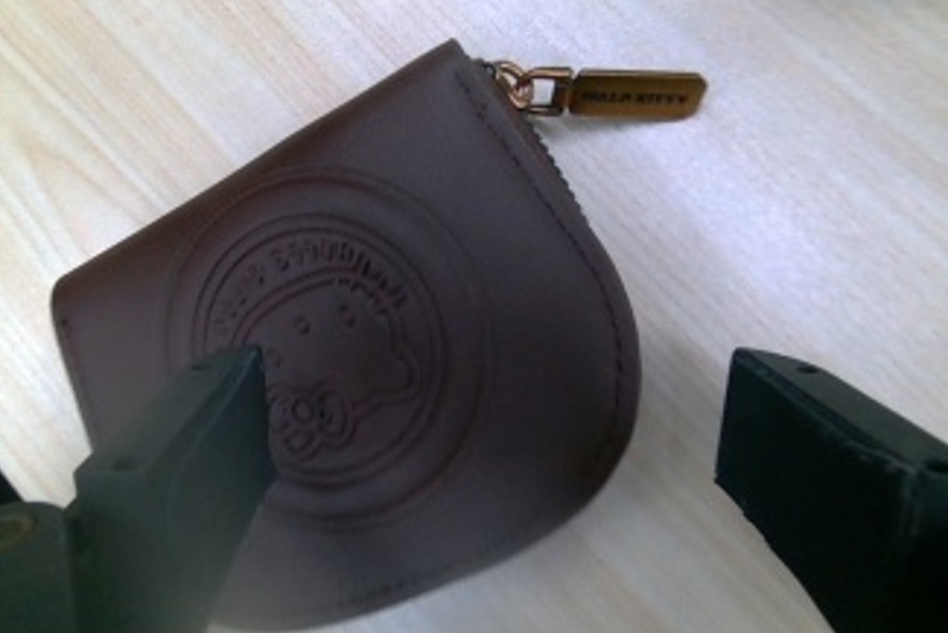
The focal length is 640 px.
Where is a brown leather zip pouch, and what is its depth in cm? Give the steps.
Position in the image: (392, 255)
Opposite edges: (242, 171), (486, 565)
Size in the image = √((486 − 242)² + (565 − 171)²) = 463 px
Real size ≈ 8.4 cm
Depth = focal length × real size / size in the image = 640 × 8.4 / 463 = 11.6 cm
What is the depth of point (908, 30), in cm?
10.9
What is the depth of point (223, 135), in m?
0.145
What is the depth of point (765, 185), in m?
0.117
